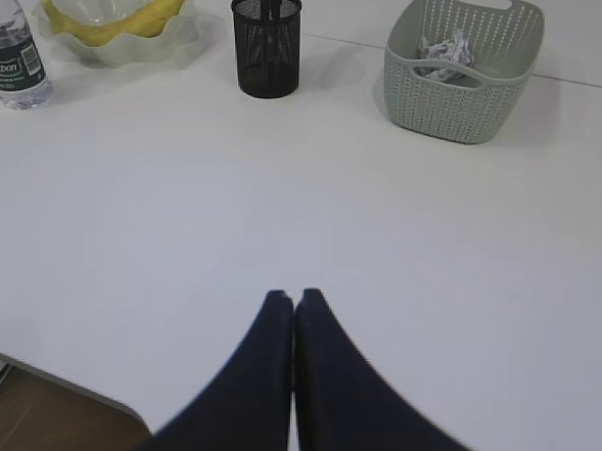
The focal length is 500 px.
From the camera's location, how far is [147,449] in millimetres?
63

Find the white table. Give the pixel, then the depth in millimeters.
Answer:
[274, 209], 485 millimeters

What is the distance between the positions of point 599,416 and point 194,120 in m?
0.47

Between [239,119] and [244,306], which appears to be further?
[239,119]

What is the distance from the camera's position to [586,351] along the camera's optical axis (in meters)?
0.39

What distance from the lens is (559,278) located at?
0.43 meters

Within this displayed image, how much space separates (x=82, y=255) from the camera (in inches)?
17.56

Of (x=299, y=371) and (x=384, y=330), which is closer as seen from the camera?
(x=299, y=371)

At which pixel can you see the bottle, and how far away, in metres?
(7, 45), 0.548 metres

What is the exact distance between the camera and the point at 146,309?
1.343ft

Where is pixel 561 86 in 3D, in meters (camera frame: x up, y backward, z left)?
(0.177, -0.639, -0.331)

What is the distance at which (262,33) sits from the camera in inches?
21.96

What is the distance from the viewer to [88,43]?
0.66m

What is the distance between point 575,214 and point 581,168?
0.246 feet

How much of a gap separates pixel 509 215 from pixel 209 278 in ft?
0.94

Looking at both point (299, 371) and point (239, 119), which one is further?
point (239, 119)

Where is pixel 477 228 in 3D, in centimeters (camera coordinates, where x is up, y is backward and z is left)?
(-0.3, -47.1, -16.4)

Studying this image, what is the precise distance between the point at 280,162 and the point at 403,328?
0.738ft

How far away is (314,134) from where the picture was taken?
1.860 ft
